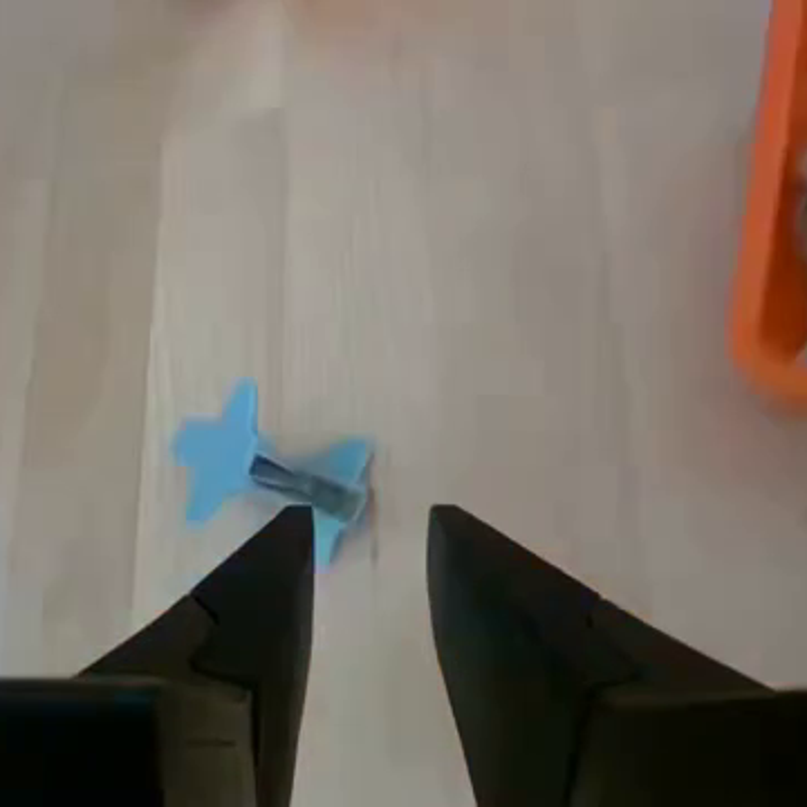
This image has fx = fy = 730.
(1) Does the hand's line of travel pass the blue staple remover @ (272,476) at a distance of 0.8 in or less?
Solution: No
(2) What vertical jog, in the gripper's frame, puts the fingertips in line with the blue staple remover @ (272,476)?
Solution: You'd move 1.3 in down.
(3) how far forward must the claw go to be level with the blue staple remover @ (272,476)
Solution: The blue staple remover @ (272,476): 3.7 in.
